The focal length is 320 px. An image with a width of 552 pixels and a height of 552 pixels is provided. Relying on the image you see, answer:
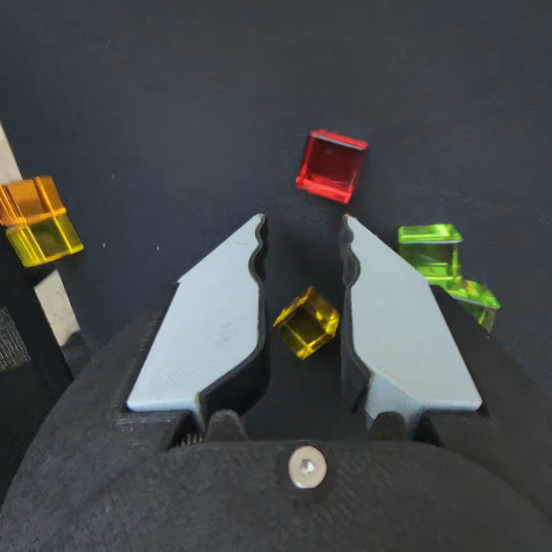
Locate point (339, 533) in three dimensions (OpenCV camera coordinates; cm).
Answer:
(0.9, 3.5, 4.5)

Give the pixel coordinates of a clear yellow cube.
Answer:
[306, 322]

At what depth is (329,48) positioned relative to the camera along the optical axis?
12.7 centimetres

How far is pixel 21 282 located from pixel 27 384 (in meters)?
0.064

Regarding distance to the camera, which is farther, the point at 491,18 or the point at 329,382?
the point at 329,382

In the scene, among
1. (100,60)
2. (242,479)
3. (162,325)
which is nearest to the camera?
(242,479)

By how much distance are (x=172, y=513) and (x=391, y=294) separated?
0.221 ft

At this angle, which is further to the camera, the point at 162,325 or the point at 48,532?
the point at 162,325

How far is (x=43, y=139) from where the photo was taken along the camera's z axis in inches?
7.78

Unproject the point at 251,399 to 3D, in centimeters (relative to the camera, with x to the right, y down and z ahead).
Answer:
(-0.5, 2.8, 7.8)

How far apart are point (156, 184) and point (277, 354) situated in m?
0.125

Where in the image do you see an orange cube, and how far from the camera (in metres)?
(24, 199), 0.203 metres

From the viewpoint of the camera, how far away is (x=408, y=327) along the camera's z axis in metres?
0.078

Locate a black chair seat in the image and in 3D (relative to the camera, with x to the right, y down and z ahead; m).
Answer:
[377,15], at (0.041, -0.106, 0.116)

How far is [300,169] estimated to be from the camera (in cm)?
15.2

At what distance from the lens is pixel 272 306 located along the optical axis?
19.4 cm

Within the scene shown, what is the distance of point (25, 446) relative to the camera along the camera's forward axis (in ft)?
0.706

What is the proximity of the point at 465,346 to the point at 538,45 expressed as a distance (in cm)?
12.3

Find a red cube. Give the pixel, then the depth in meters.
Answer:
(330, 166), 0.145 meters

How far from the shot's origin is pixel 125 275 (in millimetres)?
225

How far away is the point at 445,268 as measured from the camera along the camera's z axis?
143 millimetres
